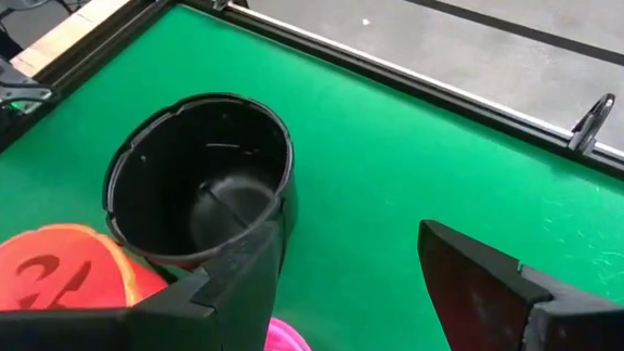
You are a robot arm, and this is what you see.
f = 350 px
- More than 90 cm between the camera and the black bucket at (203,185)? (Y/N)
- N.
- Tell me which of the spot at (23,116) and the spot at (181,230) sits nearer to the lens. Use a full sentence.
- In the depth comparison of the spot at (23,116) and the spot at (181,230), the closer one is the spot at (181,230).
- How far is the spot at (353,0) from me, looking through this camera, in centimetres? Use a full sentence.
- The estimated depth of the spot at (353,0) from the camera is 198.9 cm.
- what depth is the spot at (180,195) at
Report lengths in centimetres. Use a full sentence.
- Relative to the camera, the spot at (180,195) sits at a depth of 42.2 cm.
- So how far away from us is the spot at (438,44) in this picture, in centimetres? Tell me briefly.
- The depth at the spot at (438,44) is 173.1 cm.
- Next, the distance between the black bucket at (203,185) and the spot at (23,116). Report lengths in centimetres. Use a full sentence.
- The direct distance between the black bucket at (203,185) and the spot at (23,116) works out to 36.4 cm.
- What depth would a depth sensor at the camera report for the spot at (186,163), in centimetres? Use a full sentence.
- The spot at (186,163) appears at a camera distance of 41.3 cm.
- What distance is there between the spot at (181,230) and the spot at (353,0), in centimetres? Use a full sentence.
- The spot at (181,230) and the spot at (353,0) sit about 194.0 cm from each other.
